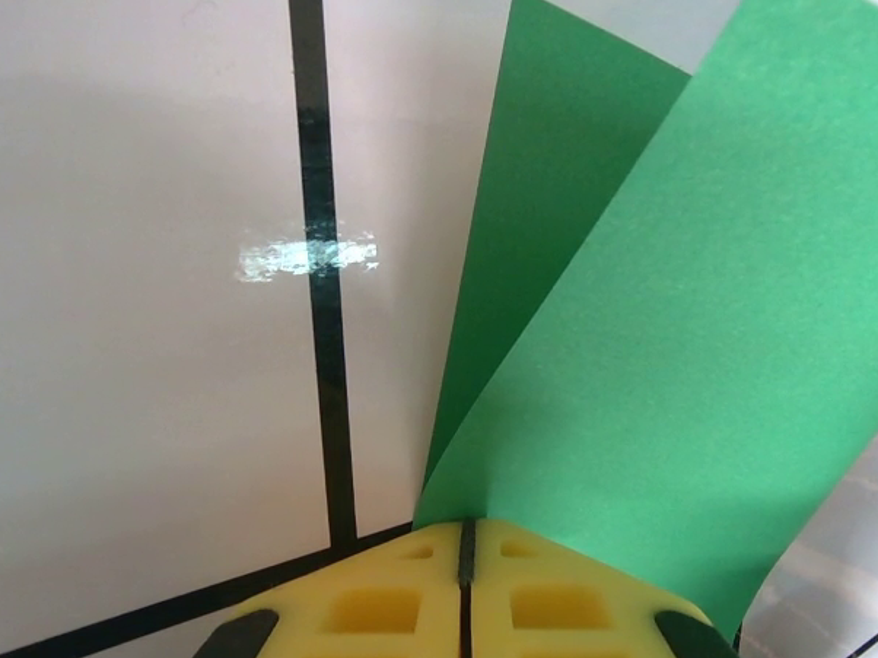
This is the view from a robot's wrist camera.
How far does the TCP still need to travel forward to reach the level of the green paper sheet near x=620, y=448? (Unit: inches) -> about 0.3 inches
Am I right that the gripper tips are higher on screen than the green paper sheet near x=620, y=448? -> no
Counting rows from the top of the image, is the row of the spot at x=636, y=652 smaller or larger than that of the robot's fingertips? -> larger
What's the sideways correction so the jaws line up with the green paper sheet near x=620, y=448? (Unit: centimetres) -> right 2.5 centimetres
